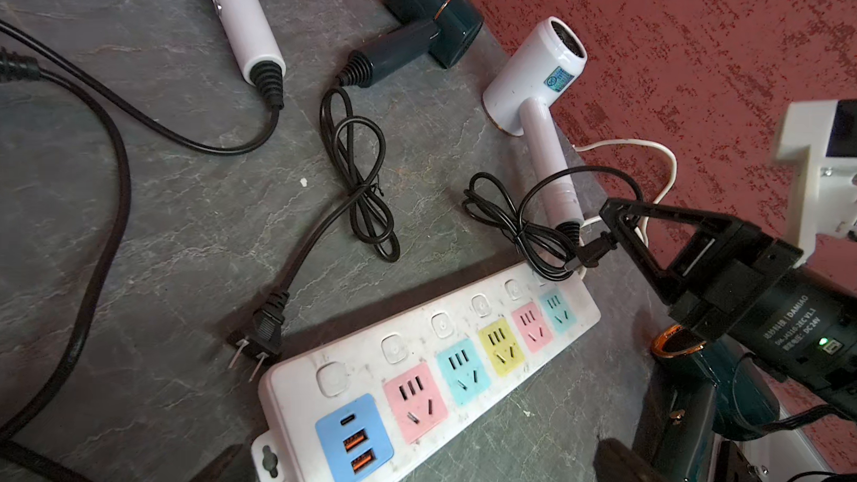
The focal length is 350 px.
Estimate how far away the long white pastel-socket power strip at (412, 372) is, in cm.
20.7
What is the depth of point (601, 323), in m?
0.393
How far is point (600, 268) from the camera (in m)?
0.443
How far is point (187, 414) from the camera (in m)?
0.176
